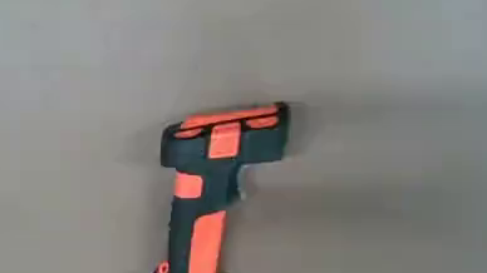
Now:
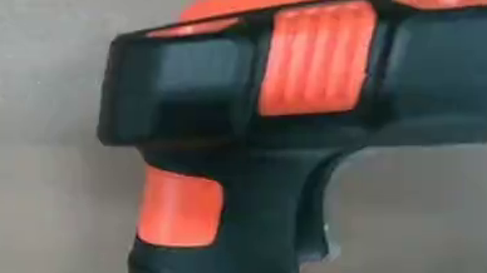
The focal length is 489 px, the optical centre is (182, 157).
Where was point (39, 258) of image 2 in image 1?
[137, 209]
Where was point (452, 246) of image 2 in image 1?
[302, 195]
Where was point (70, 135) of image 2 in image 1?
[147, 160]
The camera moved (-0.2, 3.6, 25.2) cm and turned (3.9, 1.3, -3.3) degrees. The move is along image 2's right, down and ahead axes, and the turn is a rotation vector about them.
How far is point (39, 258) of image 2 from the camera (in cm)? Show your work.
Same point in image 1: (137, 209)
Lens distortion: small
With the camera's turn undone = (137, 209) rotated by (-3.9, -1.3, 3.3) degrees = (121, 240)
Shift in x = 121 - 39 = 82 px
Pixels from centre = 121 - 182 = -61 px
Depth = (focal length · move right - pixels from centre · move ahead) / shift = (489 · (-0.2) - (-61) · 25.2) / 82 = (-97.8 - (-1537.2)) / 82 = 1439.4 / 82 = 17.6 cm
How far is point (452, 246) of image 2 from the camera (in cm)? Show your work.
Same point in image 1: (302, 195)
Lens distortion: small
With the camera's turn undone = (302, 195) rotated by (-3.9, -1.3, 3.3) degrees = (288, 235)
Shift in x = 288 - 452 = -164 px
Pixels from centre = 288 - 182 = 106 px
Depth = (focal length · move right - pixels from centre · move ahead) / shift = (489 · (-0.2) - 106 · 25.2) / (-164) = (-97.8 - 2671.2) / (-164) = -2769 / (-164) = 16.9 cm
